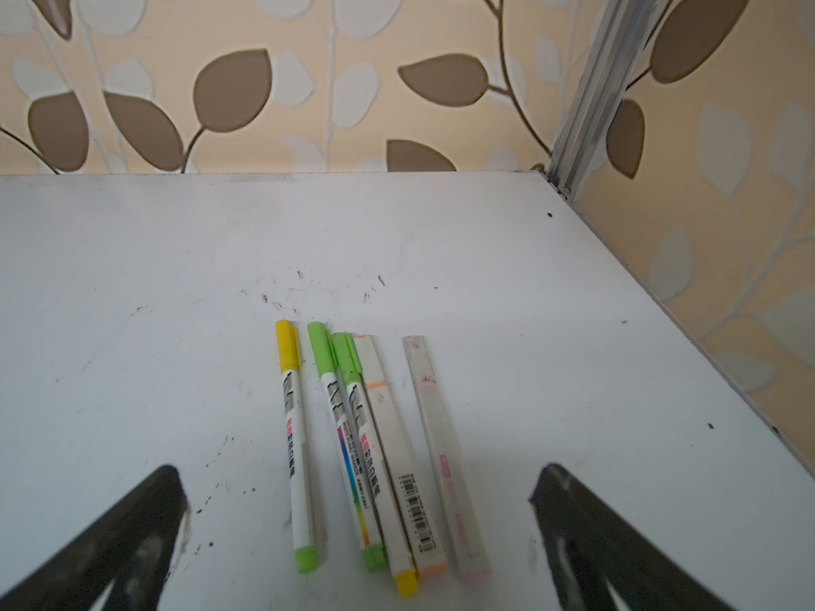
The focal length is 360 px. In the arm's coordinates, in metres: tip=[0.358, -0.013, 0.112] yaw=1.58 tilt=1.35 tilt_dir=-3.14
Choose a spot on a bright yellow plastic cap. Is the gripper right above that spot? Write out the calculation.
Bright yellow plastic cap: at (405, 580)
Going straight down, the gripper lands at: (348, 594)
Offset right in the picture ≈ 0.026 m
Offset up in the picture ≈ 0.004 m
Picture right, in the arm's axes = (cos(yaw), sin(yaw)) = (cos(1.58), sin(1.58)) = (-0.009, 1.000)
Picture up, in the arm's axes = (-sin(yaw), cos(yaw)) = (-1.000, -0.009)
Move = offset right * picture right + offset up * picture up = 0.026 * (-0.009, 1.000) + 0.004 * (-1.000, -0.009) = (-0.004, 0.026) m
Goal = tip + move = (0.358, -0.013) + (-0.004, 0.026) = (0.354, 0.013) m
Length of the move = sqrt((-0.004)^2 + 0.026^2) = 0.026 m
Lined up (within 0.02 m)? 0.026 >= 0.02, so no
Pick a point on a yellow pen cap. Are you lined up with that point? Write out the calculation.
Yellow pen cap: at (284, 329)
Going straight down, the gripper lands at: (348, 594)
Offset right in the picture ≈ -0.047 m
Offset up in the picture ≈ 0.136 m
Picture right, in the arm's axes = (cos(yaw), sin(yaw)) = (cos(1.58), sin(1.58)) = (-0.009, 1.000)
Picture up, in the arm's axes = (-sin(yaw), cos(yaw)) = (-1.000, -0.009)
Move = offset right * picture right + offset up * picture up = -0.047 * (-0.009, 1.000) + 0.136 * (-1.000, -0.009) = (-0.136, -0.048) m
Goal = tip + move = (0.358, -0.013) + (-0.136, -0.048) = (0.222, -0.061) m
Length of the move = sqrt((-0.136)^2 + (-0.048)^2) = 0.144 m
Lined up (within 0.02 m)? 0.144 >= 0.02, so no
